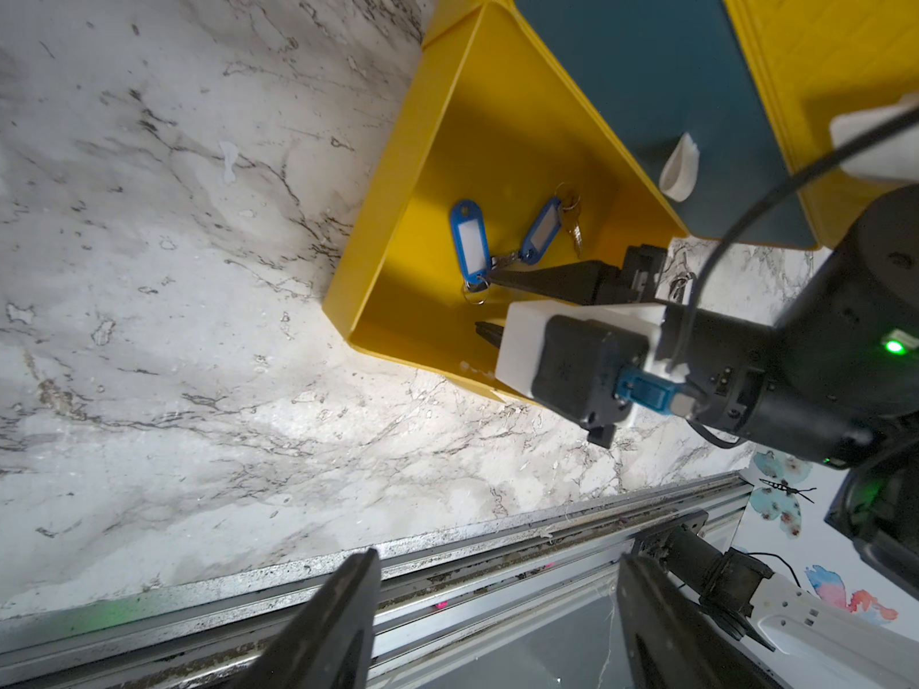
[request] Required end-effector translation to the blue tag at 466,216? No need to be exact.
[reply] 2 cm to the left, 5 cm up, 18 cm forward
